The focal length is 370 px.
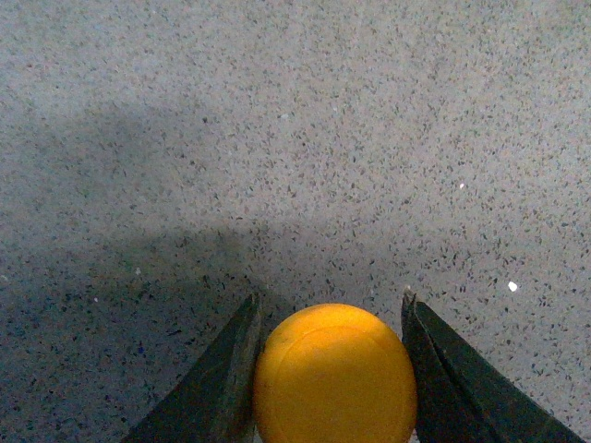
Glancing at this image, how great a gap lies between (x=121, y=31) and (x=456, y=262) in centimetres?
24.3

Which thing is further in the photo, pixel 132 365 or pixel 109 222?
pixel 109 222

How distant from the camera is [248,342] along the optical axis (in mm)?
81

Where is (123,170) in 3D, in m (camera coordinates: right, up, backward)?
(-0.091, 0.030, -0.193)

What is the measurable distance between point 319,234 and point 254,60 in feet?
0.40

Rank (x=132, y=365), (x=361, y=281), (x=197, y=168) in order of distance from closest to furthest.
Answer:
1. (x=132, y=365)
2. (x=361, y=281)
3. (x=197, y=168)

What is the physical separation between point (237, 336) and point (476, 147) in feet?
0.62

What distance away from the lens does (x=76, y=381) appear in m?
0.15

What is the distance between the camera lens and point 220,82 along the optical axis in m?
0.22

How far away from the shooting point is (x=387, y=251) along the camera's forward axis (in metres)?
0.18

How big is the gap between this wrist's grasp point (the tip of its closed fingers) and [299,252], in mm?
80

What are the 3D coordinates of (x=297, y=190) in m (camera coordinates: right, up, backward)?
(0.001, 0.019, -0.194)

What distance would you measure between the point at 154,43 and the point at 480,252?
8.93 inches

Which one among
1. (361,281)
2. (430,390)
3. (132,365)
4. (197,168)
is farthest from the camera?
(197,168)

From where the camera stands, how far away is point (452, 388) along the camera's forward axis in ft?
0.23

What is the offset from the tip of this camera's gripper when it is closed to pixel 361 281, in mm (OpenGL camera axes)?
(22, -5, -73)

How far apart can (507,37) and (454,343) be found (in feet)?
0.84

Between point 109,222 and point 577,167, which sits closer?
point 109,222

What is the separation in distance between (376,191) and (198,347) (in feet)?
0.38

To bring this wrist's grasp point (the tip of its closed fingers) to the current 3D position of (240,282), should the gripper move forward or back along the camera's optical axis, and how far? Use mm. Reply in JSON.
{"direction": "forward", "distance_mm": 71}

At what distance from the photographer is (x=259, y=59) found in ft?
0.75

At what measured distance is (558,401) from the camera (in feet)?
0.52

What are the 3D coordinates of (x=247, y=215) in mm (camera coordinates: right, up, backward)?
(-24, 6, -187)

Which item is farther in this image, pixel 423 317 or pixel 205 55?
pixel 205 55

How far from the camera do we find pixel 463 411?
6.8 centimetres

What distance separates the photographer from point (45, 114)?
0.669 ft

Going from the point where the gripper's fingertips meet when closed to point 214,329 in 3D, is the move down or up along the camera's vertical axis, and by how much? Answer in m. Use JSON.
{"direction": "down", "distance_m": 0.024}
